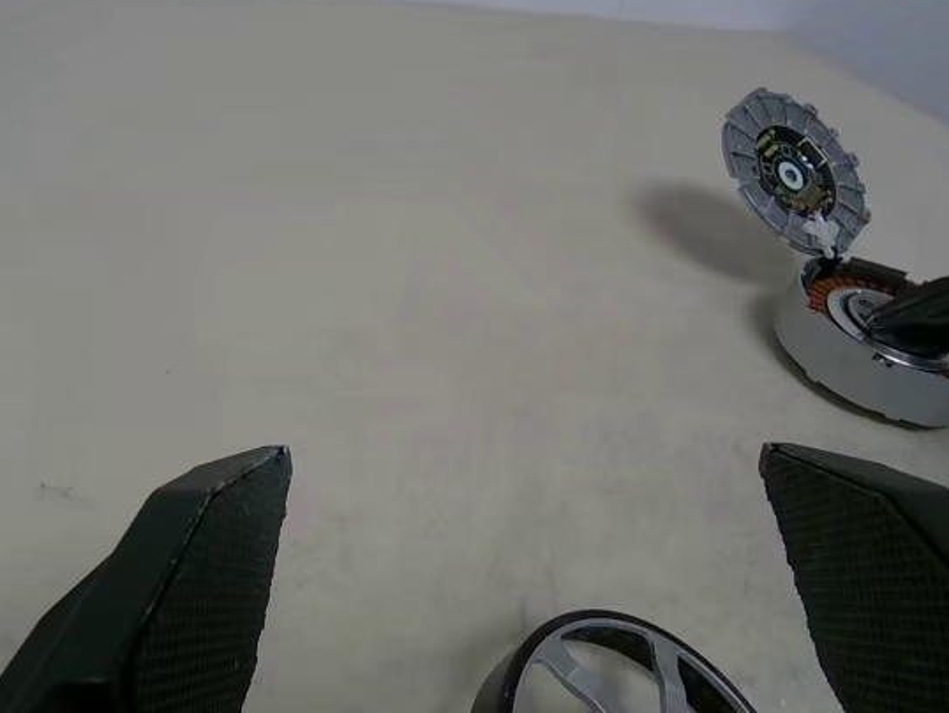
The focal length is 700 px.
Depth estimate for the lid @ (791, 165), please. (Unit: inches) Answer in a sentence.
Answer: Measured from the camera, the lid @ (791, 165) is 12.3 inches away.
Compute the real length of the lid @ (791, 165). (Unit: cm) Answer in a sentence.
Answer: From one end to the other, the lid @ (791, 165) is roughly 8.0 centimeters.
